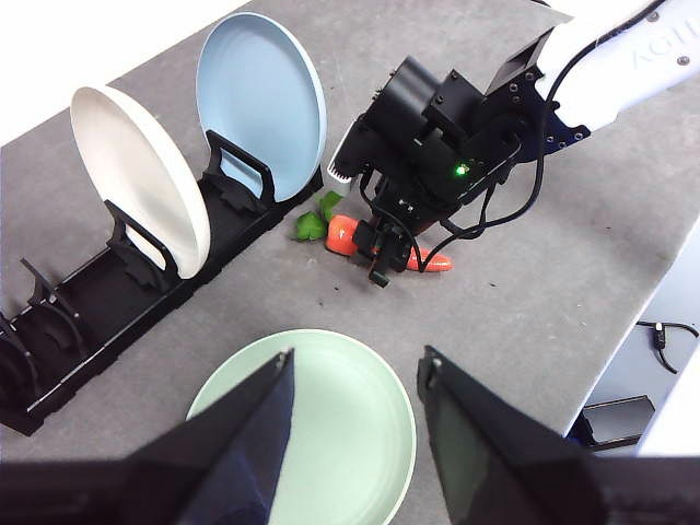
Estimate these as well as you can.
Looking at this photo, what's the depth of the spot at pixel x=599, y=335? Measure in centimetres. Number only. 49.0
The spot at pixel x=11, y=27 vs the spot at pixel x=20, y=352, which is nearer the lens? spot at pixel x=20, y=352
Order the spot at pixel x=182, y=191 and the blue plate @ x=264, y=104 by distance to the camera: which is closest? spot at pixel x=182, y=191
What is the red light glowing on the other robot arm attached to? The glowing light is green, not red; it's on the arm's black wrist section.
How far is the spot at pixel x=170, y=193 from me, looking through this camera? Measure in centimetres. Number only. 51.0
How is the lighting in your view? The scene is brightly lit, with some white areas overexposed.
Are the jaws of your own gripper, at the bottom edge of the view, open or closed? My gripper's jaws are open, with a wide gap between them.
